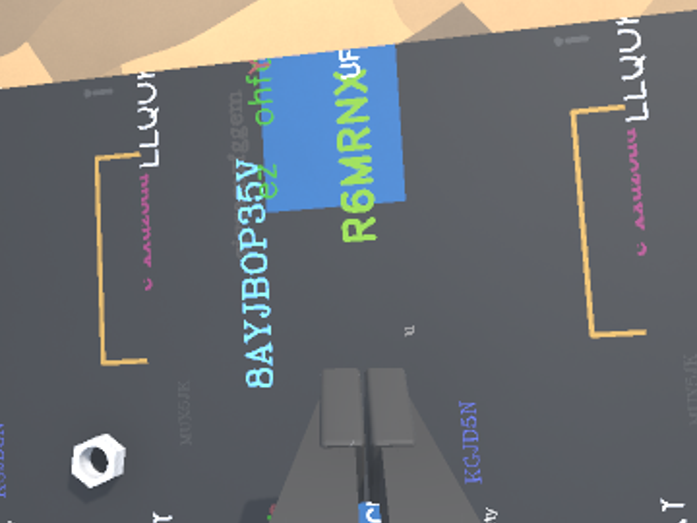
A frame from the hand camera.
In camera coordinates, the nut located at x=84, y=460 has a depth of 15 centimeters.
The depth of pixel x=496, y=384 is 14 centimeters.
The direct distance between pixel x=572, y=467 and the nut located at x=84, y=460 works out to 11 centimeters.
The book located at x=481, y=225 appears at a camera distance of 14 centimeters.
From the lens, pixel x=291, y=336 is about 15 centimeters away.
